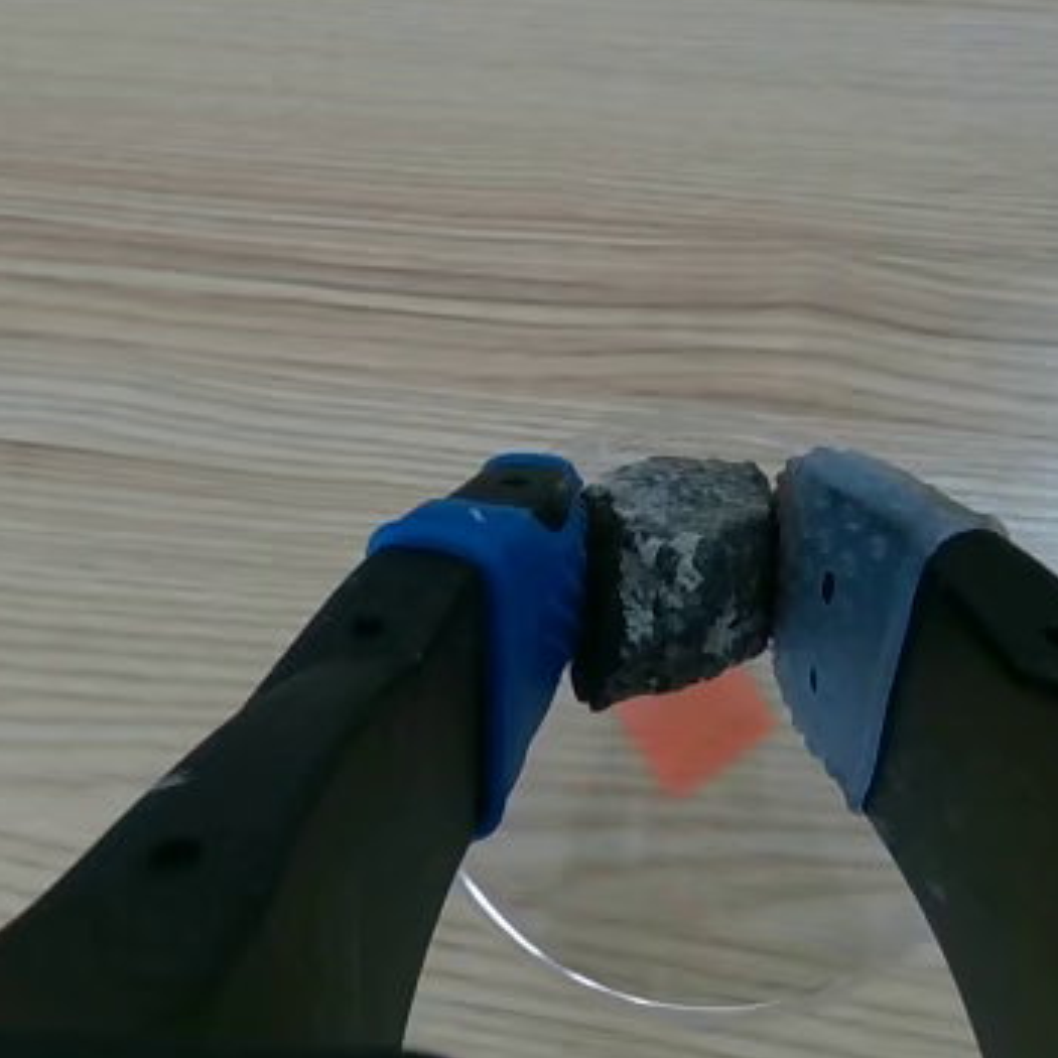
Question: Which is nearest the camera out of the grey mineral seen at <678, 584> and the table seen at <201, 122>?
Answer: the grey mineral

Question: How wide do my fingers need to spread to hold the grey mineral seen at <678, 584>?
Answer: 2.3 cm

